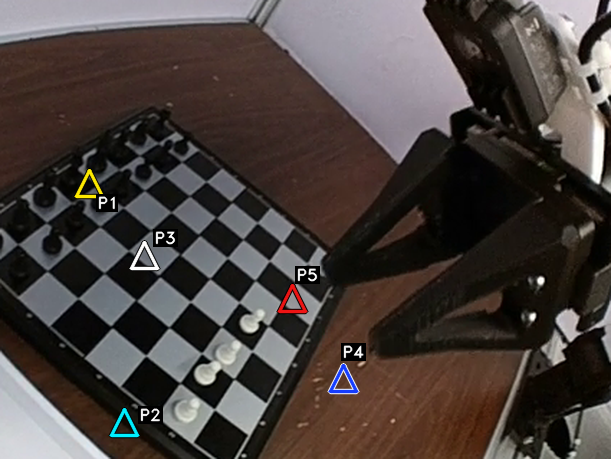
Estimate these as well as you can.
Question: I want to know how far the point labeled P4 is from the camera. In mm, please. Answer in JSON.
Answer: {"value_mm": 435}

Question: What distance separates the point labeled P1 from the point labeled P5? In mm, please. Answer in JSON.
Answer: {"value_mm": 207}

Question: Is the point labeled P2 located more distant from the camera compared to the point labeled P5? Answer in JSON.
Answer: {"value": false}

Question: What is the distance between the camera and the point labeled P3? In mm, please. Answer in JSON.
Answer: {"value_mm": 374}

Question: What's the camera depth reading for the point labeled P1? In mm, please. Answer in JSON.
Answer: {"value_mm": 385}

